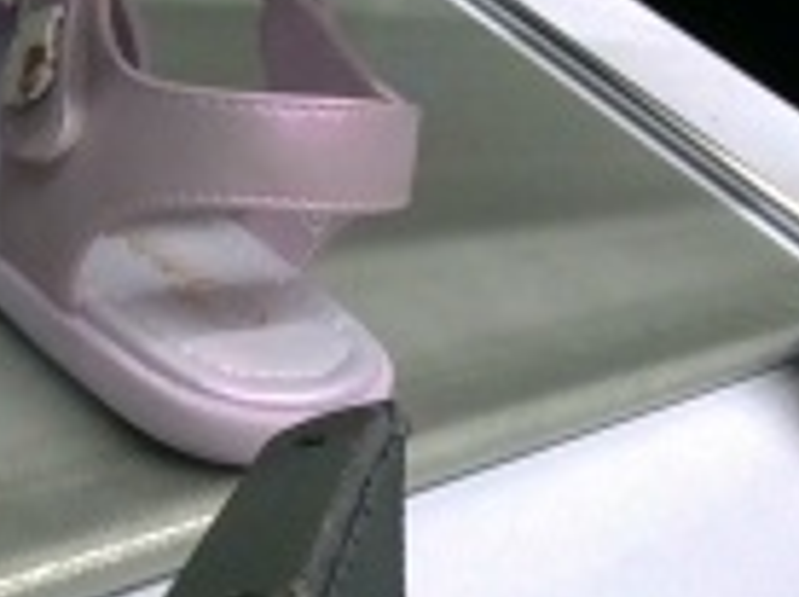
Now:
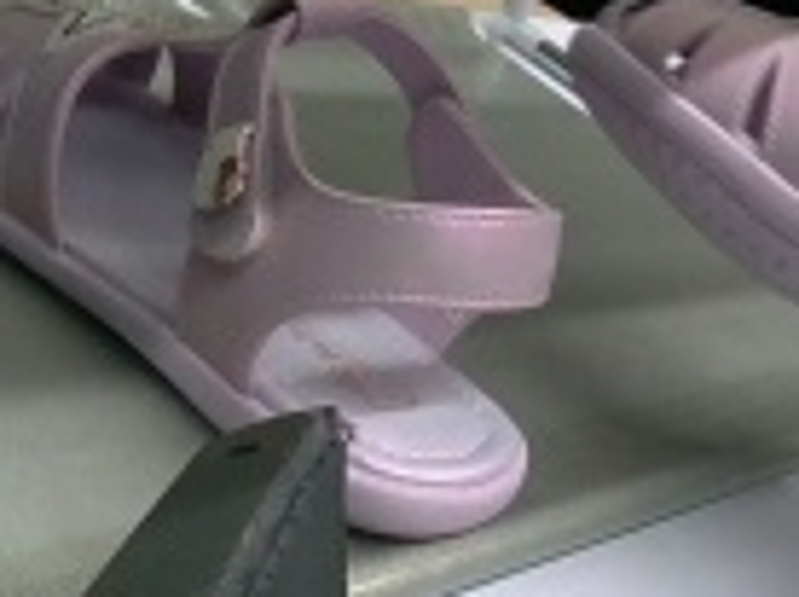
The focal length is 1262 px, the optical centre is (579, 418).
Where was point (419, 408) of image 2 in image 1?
[270, 326]
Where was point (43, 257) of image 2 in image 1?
out of view
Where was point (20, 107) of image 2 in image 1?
out of view
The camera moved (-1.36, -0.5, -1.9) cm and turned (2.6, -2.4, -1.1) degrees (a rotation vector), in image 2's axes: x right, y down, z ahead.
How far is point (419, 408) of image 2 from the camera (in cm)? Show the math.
In image 1: (270, 326)
Lens distortion: small
Corrected for the turn = (270, 326) rotated by (-2.6, 2.4, 1.1) degrees = (327, 379)
Disparity in x = 327 − 419 = -92 px
Pixels from centre = 327 − 579 = -252 px
Depth = (focal length × move right − pixels from centre × move ahead) / disparity = (1262 × (-1.36) − (-252) × (-1.9)) / (-92) = (-1716.32 − 478.8) / (-92) = -2195.12 / (-92) = 23.9 cm
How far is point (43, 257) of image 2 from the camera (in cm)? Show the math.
In image 1: out of view, so can't triangulate
Depth by eye ≈ 24.6 cm
